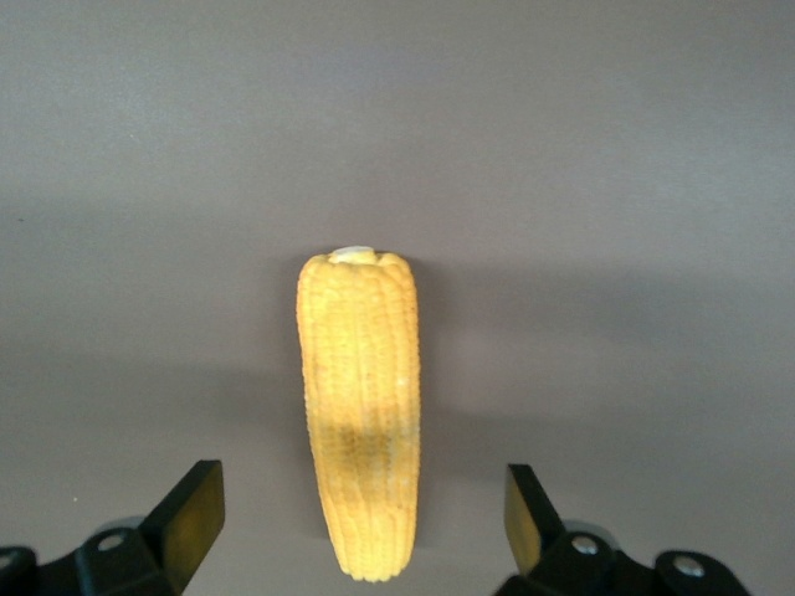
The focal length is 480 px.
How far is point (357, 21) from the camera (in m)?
0.201
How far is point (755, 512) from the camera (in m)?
0.251
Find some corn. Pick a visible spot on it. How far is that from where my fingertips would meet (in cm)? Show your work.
Where the fingertips would meet: at (369, 474), depth: about 16.4 cm
Corn: at (357, 294), depth: about 18.8 cm
Forward = object depth - fingertip depth = 18.8 - 16.4 = 2.4 cm
Right of the fingertips: about -0.6 cm
Down from the fingertips: about -6.2 cm
Total distance = sqrt(forward^2 + right^2 + down^2) = sqrt(2.4^2 + (-0.6)^2 + (-6.2)^2) = 6.7 cm
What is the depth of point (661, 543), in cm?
25.5
